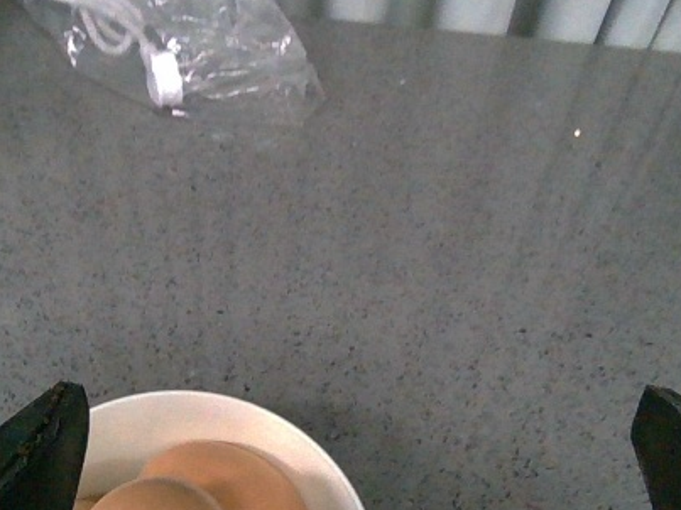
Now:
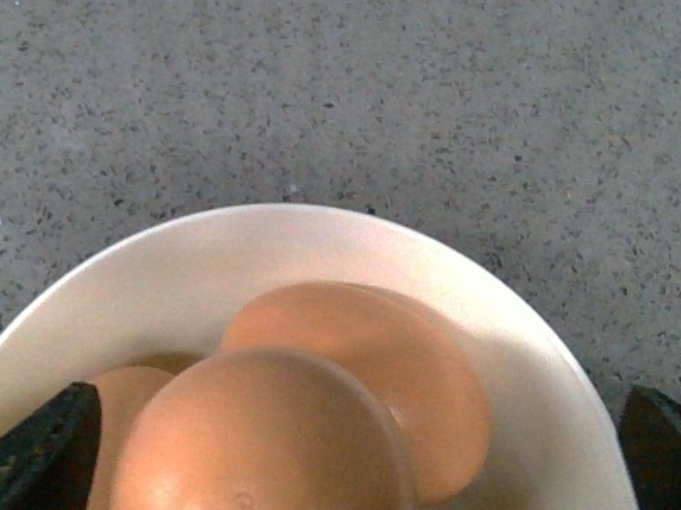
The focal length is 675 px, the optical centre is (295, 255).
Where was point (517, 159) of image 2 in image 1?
[351, 349]
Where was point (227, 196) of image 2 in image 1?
[145, 380]
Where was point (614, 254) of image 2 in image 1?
[413, 415]
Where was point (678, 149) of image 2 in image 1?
[461, 339]
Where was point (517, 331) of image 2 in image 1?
[319, 468]
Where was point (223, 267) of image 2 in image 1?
[138, 432]
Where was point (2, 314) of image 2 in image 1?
out of view
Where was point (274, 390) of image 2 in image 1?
[158, 496]
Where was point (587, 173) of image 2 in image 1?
[398, 358]
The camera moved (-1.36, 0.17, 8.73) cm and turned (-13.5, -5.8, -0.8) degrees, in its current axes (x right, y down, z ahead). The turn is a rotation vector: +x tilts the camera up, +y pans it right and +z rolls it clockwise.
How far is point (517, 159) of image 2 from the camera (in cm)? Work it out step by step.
Same point in image 1: (351, 349)
Lens distortion: small
Corrected for the turn = (351, 349) rotated by (13.5, 5.8, 0.8) degrees = (420, 190)
Disparity in x = 420 - 517 = -97 px
Pixels from centre = 420 - 295 = 125 px
Depth = (focal length × move right - pixels from centre × move ahead) / disparity = (675 × (-1.36) - 125 × 8.73) / (-97) = (-918 - 1091.25) / (-97) = -2009.25 / (-97) = 20.7 cm
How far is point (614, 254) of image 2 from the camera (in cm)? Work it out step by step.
Same point in image 1: (413, 415)
Lens distortion: small
Corrected for the turn = (413, 415) rotated by (13.5, 5.8, 0.8) degrees = (480, 257)
Disparity in x = 480 - 614 = -134 px
Pixels from centre = 480 - 295 = 185 px
Depth = (focal length × move right - pixels from centre × move ahead) / disparity = (675 × (-1.36) - 185 × 8.73) / (-134) = (-918 - 1615.05) / (-134) = -2533.05 / (-134) = 18.9 cm
